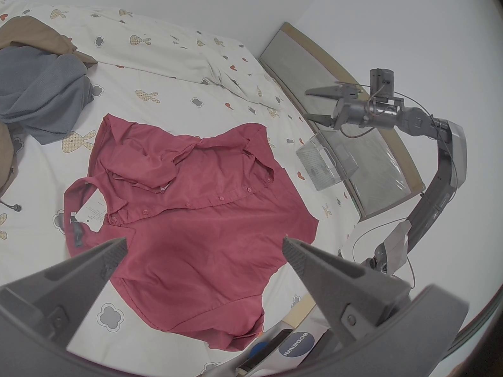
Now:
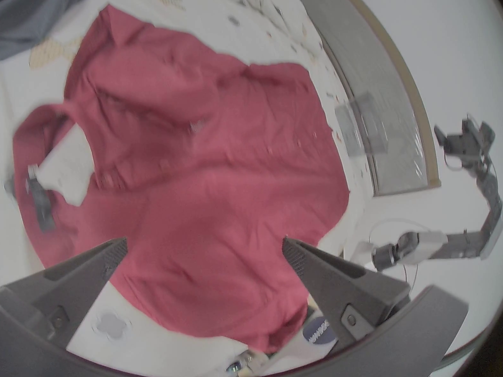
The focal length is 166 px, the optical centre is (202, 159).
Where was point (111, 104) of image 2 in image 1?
[115, 178]
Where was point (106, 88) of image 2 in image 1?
[111, 169]
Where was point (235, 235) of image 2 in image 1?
[195, 256]
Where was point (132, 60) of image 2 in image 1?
[125, 153]
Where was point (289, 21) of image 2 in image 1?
[246, 88]
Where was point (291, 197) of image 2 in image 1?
[243, 230]
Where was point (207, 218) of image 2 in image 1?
[172, 243]
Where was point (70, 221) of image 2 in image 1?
[92, 242]
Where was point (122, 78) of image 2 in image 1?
[120, 164]
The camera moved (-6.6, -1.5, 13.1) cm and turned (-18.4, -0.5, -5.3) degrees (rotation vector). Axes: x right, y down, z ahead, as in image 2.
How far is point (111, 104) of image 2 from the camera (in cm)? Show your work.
Same point in image 1: (115, 178)
Lens distortion: too large to triangulate
Depth by eye ~ 16.5 cm
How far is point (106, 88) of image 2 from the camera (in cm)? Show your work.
Same point in image 1: (111, 169)
Lens distortion: too large to triangulate
Depth by eye ~ 13.8 cm
